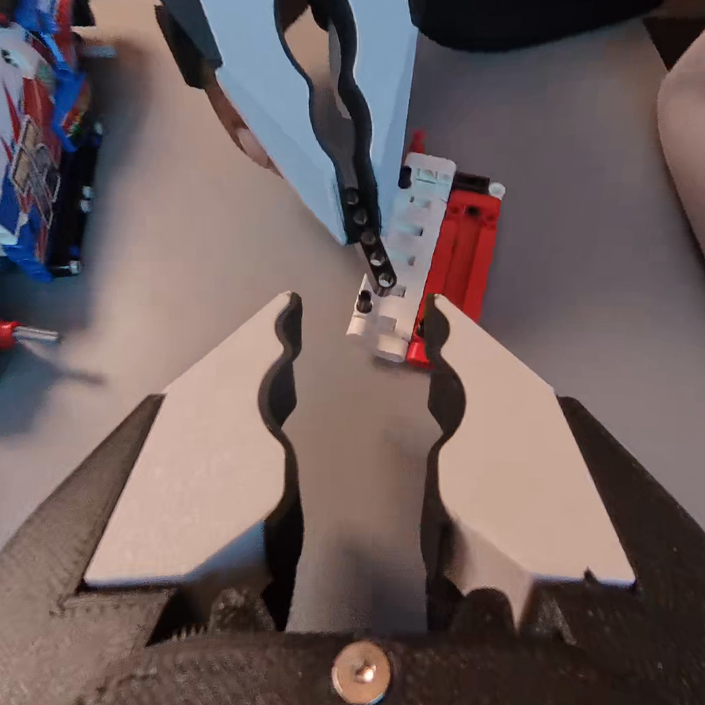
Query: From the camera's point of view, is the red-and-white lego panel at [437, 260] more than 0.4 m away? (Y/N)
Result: N.
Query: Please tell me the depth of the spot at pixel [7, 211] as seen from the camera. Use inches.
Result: 6.8 in.
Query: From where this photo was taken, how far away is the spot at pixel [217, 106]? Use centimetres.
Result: 17.4 cm.
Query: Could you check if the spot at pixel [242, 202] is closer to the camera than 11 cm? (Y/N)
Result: N.
